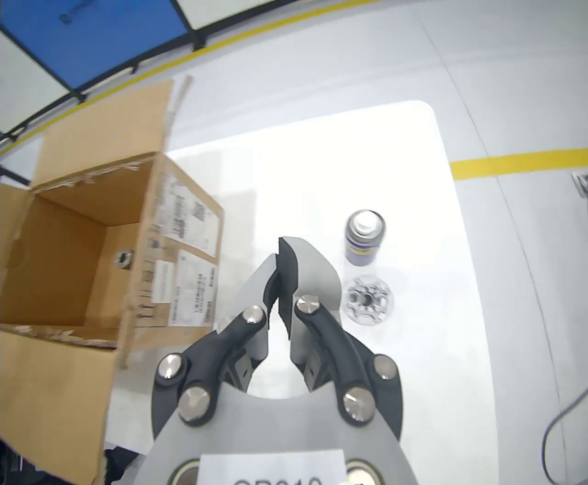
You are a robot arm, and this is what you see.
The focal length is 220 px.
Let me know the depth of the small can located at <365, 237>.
Somewhere near 24.1cm.
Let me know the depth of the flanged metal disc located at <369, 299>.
Somewhere near 25.7cm.
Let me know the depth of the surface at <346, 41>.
Somewhere near 143.7cm.
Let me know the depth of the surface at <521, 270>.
Somewhere near 76.0cm.
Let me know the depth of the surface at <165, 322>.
Somewhere near 26.5cm.
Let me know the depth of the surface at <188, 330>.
Somewhere near 30.3cm.
